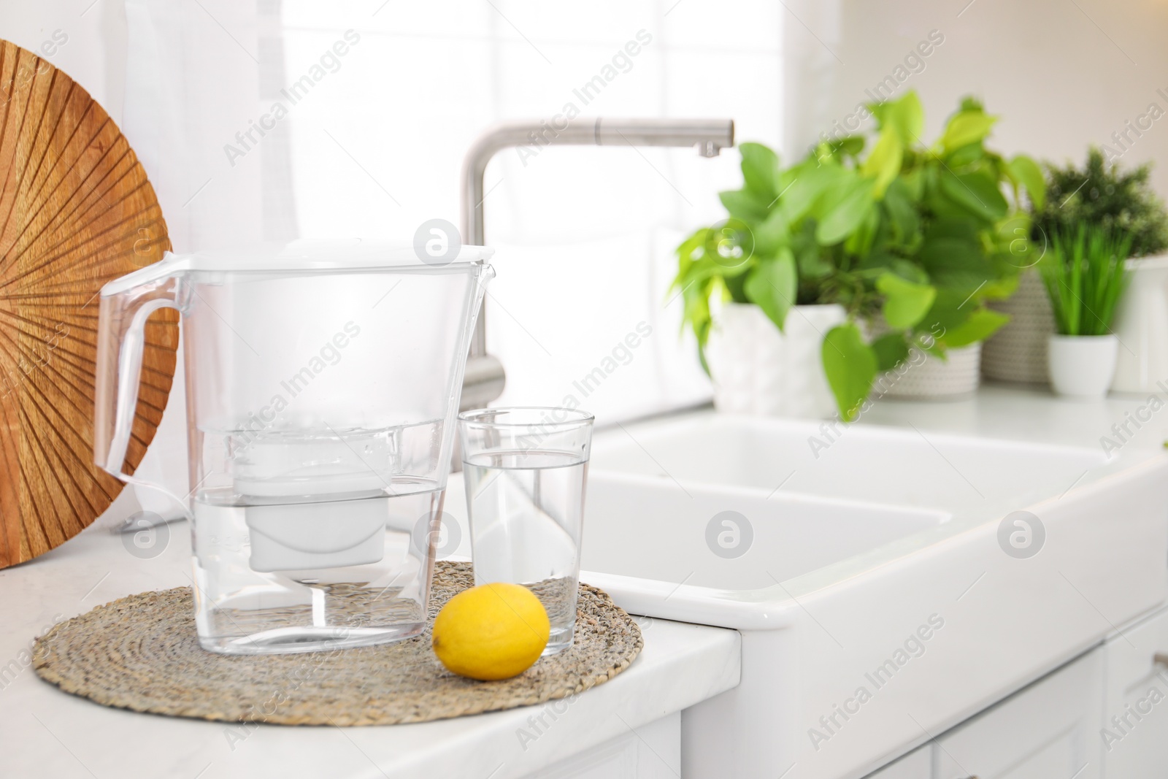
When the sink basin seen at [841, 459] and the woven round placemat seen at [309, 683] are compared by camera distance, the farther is the sink basin.
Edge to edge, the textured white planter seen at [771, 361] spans 13.3cm.
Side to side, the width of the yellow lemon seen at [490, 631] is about 5.4cm.
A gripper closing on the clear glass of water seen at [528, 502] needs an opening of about 7.2cm.
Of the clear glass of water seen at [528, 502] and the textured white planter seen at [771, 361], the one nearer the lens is the clear glass of water.
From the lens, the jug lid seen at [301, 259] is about 102.8cm away.
